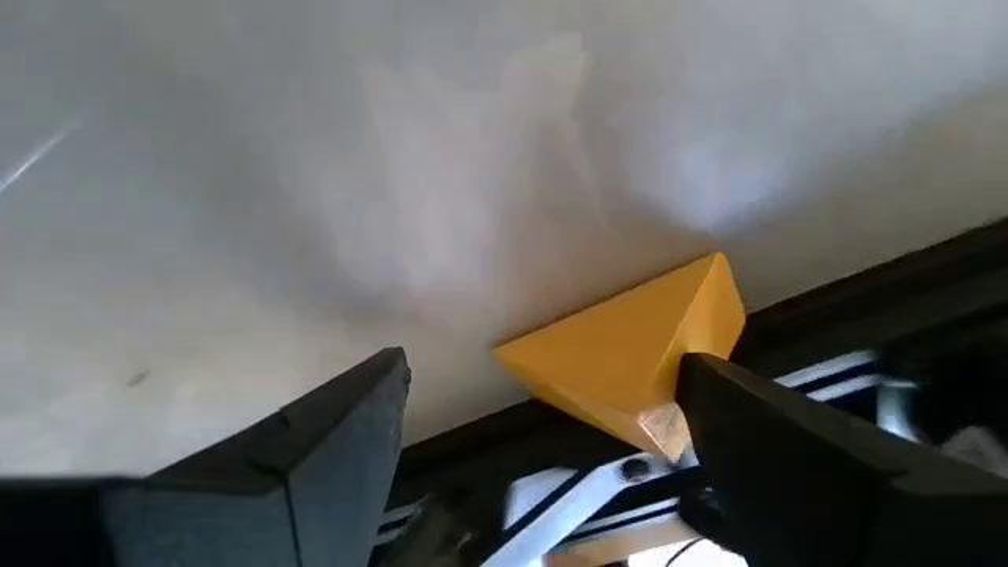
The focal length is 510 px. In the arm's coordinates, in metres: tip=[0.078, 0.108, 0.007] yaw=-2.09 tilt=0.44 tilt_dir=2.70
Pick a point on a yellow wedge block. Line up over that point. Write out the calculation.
Yellow wedge block: pixel (638, 355)
Spot straight below the gripper: (544, 304)
Gap right in the image ≈ 0.019 m
Gap up in the image ≈ 0.001 m
Image right, in the arm's axes = (cos(yaw), sin(yaw)) = (cos(-2.09), sin(-2.09)) = (-0.496, -0.868)
Image up, in the arm's axes = (-sin(yaw), cos(yaw)) = (0.868, -0.496)
Move = gap right × image right + gap up × image up = 0.019 × (-0.496, -0.868) + 0.001 × (0.868, -0.496) = (-0.009, -0.017) m
Target = tip + move = (0.078, 0.108) + (-0.009, -0.017) = (0.069, 0.091) m
Distance to move = √((-0.009)² + (-0.017)²) = 0.019 m
Already lined up (within 0.02 m)? 0.019 < 0.02, so yes
